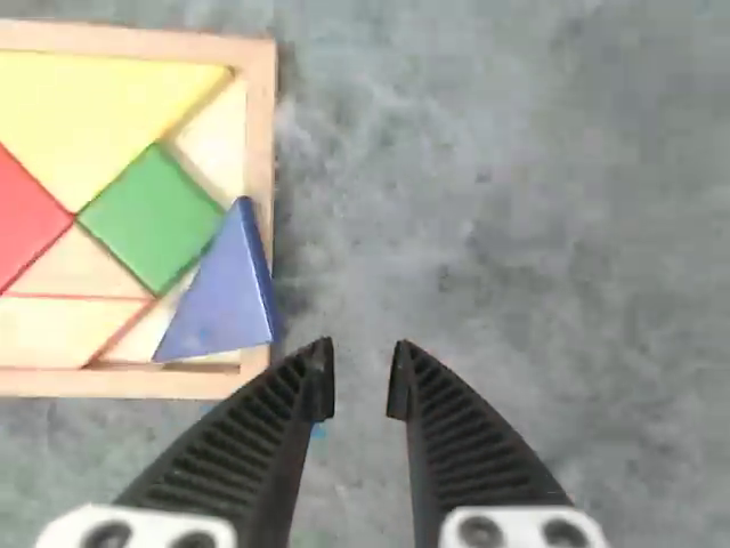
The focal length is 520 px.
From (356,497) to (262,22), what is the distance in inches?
6.95

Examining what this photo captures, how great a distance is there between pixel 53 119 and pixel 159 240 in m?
0.05

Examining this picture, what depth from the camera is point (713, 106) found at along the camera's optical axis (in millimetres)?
188

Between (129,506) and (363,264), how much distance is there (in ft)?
0.41

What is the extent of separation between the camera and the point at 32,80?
16.4cm

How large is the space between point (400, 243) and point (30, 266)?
0.12 meters

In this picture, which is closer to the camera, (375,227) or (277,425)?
(277,425)

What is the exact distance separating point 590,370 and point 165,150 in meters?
0.17

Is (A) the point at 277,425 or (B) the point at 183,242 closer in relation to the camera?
(A) the point at 277,425

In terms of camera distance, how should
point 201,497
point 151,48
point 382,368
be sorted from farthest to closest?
point 382,368 → point 151,48 → point 201,497

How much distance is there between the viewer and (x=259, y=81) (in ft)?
0.57

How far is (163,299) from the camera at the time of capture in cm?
18.4

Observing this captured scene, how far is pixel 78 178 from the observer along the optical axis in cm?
16.9

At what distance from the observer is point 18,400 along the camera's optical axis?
18.8cm

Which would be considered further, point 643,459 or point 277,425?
point 643,459

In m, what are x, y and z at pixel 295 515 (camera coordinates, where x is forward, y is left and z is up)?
(0.202, 0.025, -0.096)

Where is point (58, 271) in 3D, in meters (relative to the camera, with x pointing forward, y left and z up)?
(0.172, 0.099, -0.001)

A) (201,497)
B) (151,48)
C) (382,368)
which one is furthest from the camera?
(382,368)

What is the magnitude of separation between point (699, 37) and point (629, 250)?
0.259 feet

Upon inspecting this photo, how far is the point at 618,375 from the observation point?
202 mm

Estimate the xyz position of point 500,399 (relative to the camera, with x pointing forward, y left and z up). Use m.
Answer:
(0.200, -0.054, -0.051)

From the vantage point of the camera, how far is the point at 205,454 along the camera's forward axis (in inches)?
3.52

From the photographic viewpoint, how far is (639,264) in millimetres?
195
